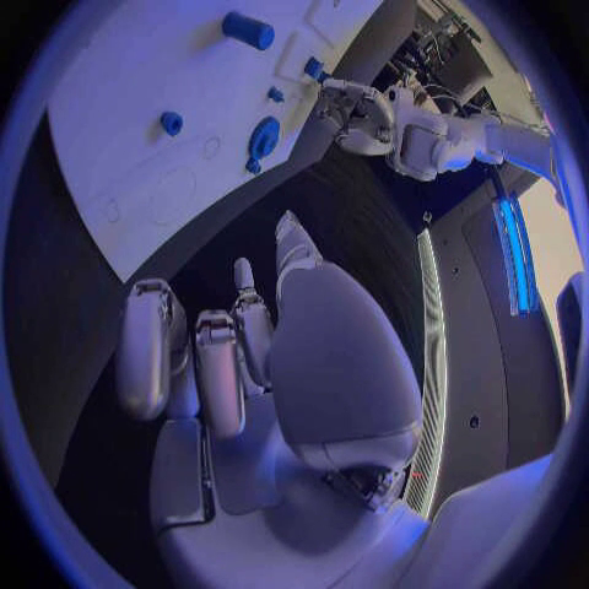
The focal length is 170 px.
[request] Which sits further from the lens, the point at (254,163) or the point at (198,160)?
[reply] Checking the point at (198,160) against the point at (254,163), the farther from the camera turns out to be the point at (254,163).
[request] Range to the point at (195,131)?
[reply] By my estimate, the point at (195,131) is 11.6 centimeters from the camera.
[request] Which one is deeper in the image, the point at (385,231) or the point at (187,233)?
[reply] In this photo, of the point at (187,233) and the point at (385,231), the more distant one is the point at (385,231).
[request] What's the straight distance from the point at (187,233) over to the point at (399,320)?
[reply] The straight-line distance between the point at (187,233) and the point at (399,320) is 146.6 centimeters.
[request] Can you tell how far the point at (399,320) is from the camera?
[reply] The distance between the lens and the point at (399,320) is 119.3 centimeters.
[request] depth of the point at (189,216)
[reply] In camera coordinates, the point at (189,216) has a depth of 20.4 centimeters.
